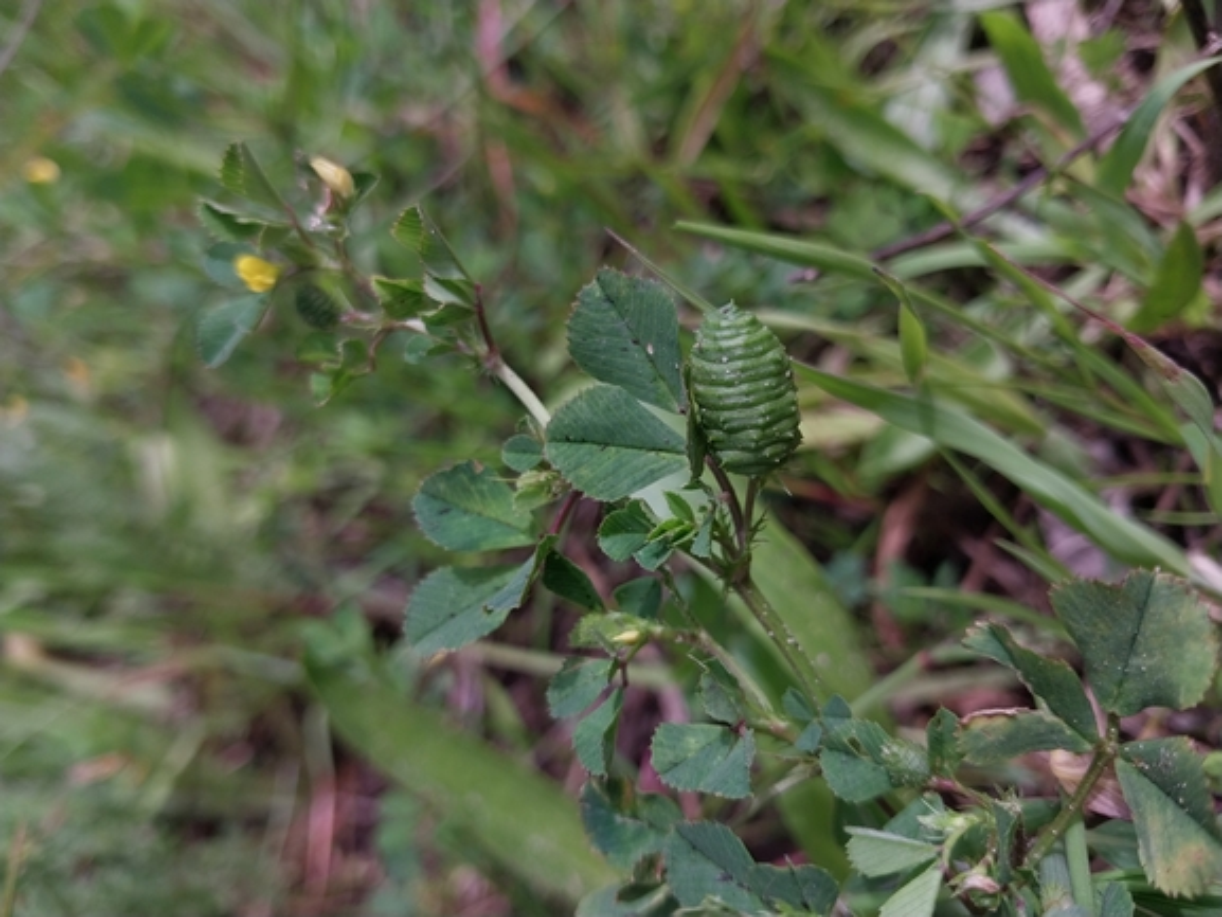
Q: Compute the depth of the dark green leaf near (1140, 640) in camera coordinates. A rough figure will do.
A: 4 in
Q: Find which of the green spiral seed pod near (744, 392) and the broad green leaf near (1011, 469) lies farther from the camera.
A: the broad green leaf
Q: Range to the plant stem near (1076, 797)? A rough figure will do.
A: 4 in
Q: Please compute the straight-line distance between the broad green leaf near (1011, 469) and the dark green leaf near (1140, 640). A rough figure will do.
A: 2 in
